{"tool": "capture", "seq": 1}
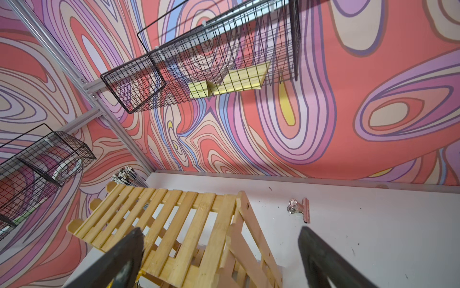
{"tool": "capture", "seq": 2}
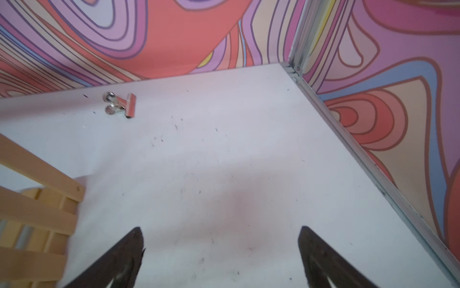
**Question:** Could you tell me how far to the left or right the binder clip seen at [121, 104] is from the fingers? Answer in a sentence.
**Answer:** I'd say 20.3 cm to the left.

